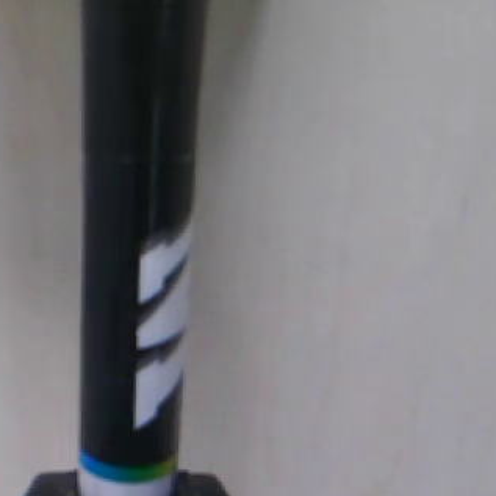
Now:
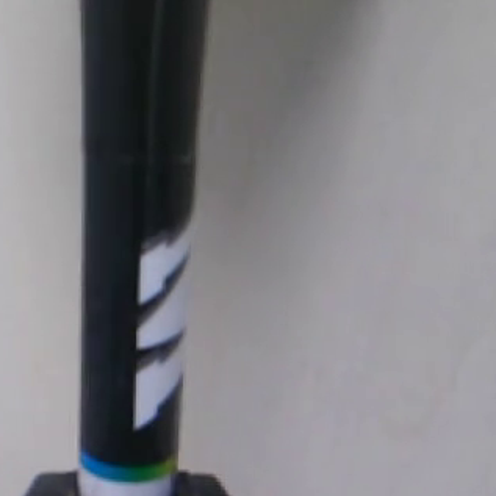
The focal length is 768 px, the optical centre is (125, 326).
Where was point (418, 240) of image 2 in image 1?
[359, 279]
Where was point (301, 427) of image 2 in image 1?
out of view
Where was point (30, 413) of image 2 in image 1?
out of view
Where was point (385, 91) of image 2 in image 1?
[304, 134]
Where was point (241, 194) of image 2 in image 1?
hidden
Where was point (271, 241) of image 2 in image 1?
[208, 303]
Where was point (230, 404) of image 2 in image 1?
hidden
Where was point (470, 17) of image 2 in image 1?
[377, 52]
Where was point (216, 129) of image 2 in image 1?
hidden
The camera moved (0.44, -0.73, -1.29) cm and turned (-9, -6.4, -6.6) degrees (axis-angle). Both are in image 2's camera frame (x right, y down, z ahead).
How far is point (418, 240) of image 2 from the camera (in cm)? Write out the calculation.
In image 1: (359, 279)
Lens distortion: small
Corrected for the turn = (359, 279) rotated by (9, 6.4, 6.6) degrees = (474, 186)
Shift in x = 474 - 418 = 56 px
Pixels from centre = 474 - 125 = 349 px
Depth = (focal length * move right - pixels from centre * move ahead) / shift = (768 * 0.44 - 349 * (-1.29)) / 56 = (337.92 - (-450.21)) / 56 = 788.13 / 56 = 14.1 cm
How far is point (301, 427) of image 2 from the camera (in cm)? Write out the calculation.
In image 1: out of view, so can't triangulate
Estimated depth ≈ 16.5 cm
